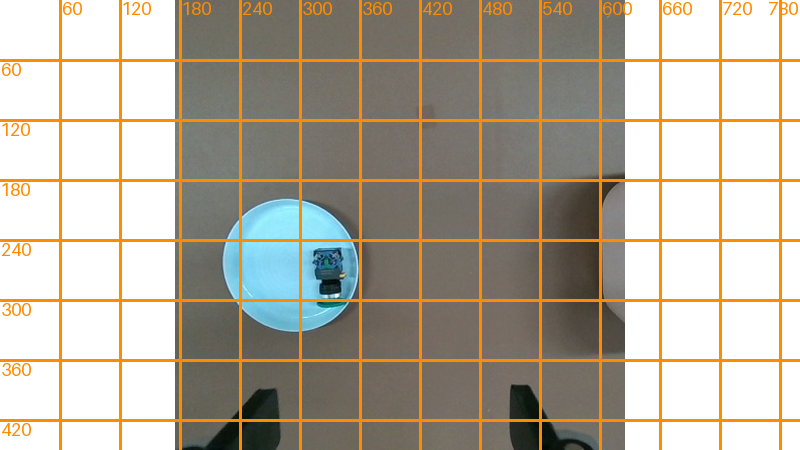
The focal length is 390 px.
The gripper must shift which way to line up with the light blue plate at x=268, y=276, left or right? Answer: Left
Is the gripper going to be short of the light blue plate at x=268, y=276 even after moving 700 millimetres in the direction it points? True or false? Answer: False
